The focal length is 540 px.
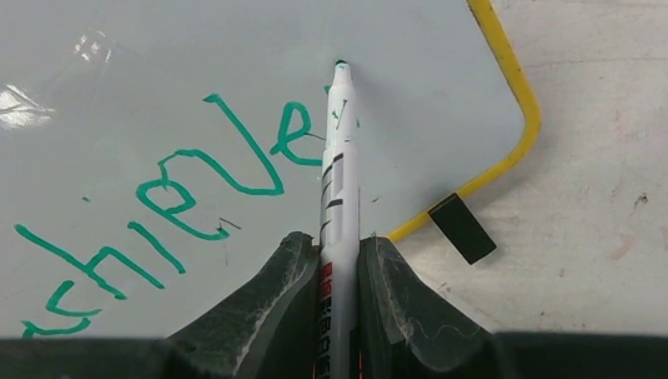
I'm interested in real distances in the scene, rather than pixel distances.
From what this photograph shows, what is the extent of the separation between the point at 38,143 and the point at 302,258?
0.080 meters

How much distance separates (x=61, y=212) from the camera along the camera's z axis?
16.1cm

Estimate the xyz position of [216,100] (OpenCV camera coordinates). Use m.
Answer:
(-0.030, -0.023, 0.140)

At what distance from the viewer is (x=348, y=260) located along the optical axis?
0.120m

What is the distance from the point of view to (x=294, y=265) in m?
0.114

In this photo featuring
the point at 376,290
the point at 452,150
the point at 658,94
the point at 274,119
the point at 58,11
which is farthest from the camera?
the point at 658,94

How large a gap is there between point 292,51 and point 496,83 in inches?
2.29

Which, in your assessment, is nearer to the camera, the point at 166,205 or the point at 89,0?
the point at 89,0

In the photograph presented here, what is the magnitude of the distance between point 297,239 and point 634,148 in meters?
0.149

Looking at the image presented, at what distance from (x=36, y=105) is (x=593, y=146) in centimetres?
19.5

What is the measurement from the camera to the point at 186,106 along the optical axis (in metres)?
0.140

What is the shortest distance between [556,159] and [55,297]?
0.194m

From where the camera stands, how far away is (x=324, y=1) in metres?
0.125

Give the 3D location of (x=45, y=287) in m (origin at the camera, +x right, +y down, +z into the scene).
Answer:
(-0.096, 0.032, 0.182)

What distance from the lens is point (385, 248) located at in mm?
127

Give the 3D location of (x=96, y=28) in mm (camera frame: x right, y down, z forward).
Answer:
(-53, -36, 123)

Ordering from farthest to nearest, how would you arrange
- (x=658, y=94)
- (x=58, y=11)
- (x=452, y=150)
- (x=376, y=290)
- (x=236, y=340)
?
(x=658, y=94)
(x=452, y=150)
(x=58, y=11)
(x=376, y=290)
(x=236, y=340)

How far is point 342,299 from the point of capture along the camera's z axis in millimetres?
114

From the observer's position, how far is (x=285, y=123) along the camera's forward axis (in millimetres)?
148

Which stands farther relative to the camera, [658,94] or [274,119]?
[658,94]

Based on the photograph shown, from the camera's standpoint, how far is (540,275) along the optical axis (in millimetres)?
214

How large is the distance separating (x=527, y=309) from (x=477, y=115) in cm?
9.5
